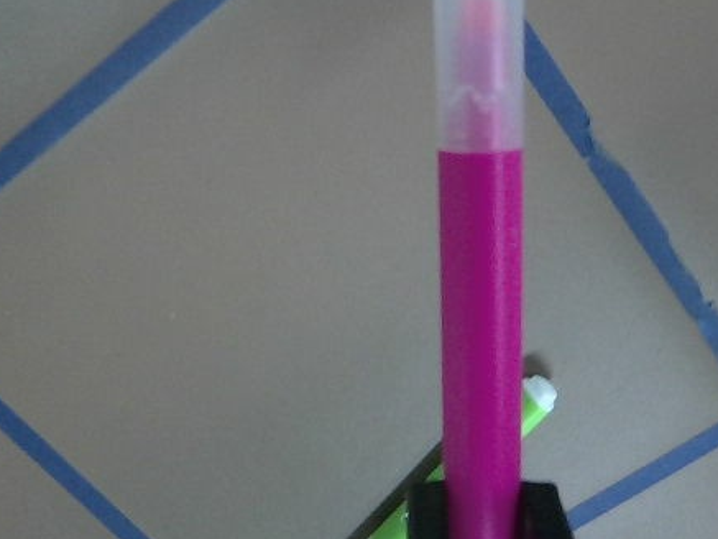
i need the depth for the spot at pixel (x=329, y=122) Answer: 257mm
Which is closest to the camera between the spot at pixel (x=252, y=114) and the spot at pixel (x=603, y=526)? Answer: the spot at pixel (x=252, y=114)
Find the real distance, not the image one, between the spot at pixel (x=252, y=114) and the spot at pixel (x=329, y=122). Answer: 26mm
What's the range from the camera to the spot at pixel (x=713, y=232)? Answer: 259mm
